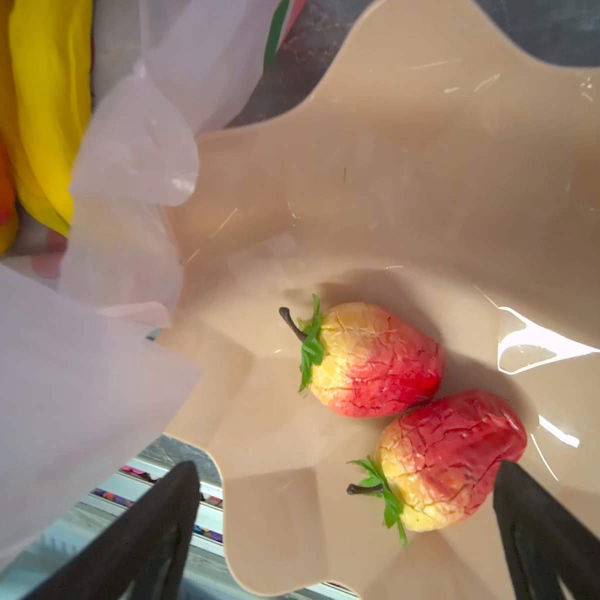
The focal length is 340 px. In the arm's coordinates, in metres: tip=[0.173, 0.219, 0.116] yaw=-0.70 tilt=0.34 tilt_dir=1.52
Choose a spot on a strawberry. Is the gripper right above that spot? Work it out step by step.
Strawberry: at (371, 365)
Where the gripper would land: (369, 382)
Offset right in the picture ≈ 0.001 m
Offset up in the picture ≈ 0.008 m
Picture right, in the arm's axes = (cos(yaw), sin(yaw)) = (cos(-0.70), sin(-0.70)) = (0.765, -0.644)
Picture up, in the arm's axes = (-sin(yaw), cos(yaw)) = (0.644, 0.765)
Move = offset right · picture right + offset up · picture up = 0.001 · (0.765, -0.644) + 0.008 · (0.644, 0.765) = (0.006, 0.005) m
Target = tip + move = (0.173, 0.219) + (0.006, 0.005) = (0.179, 0.224) m
Distance to move = √(0.006² + 0.005²) = 0.008 m
Lined up (within 0.02 m)? 0.008 < 0.02, so yes
